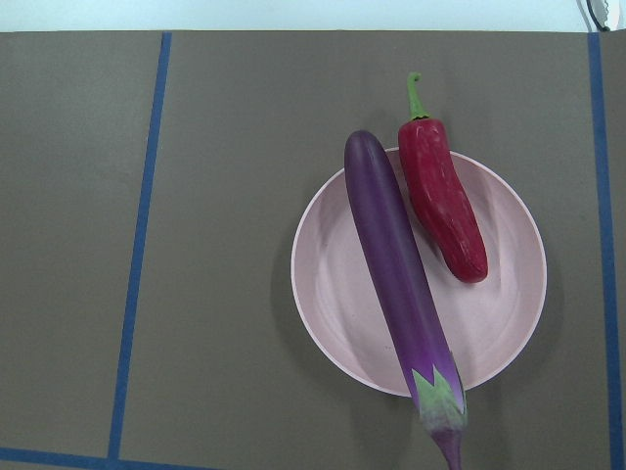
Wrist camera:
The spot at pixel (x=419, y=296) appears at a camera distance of 33.2 cm.
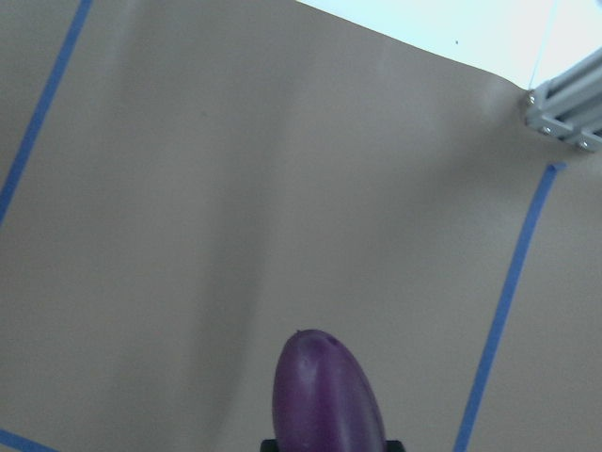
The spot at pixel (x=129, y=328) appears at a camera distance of 33.9 cm.
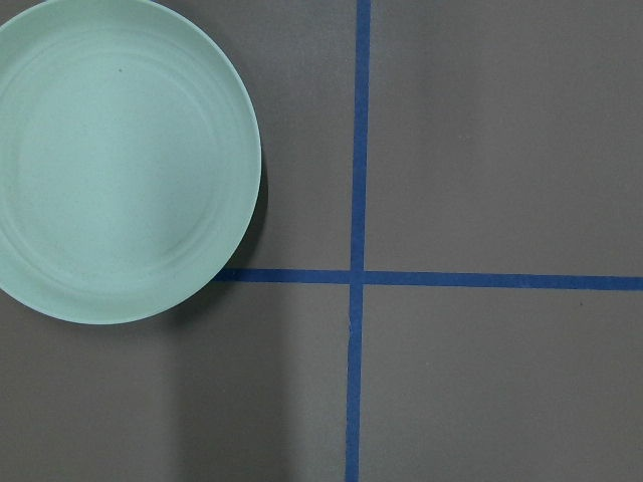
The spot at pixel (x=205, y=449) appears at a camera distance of 35.7 cm.
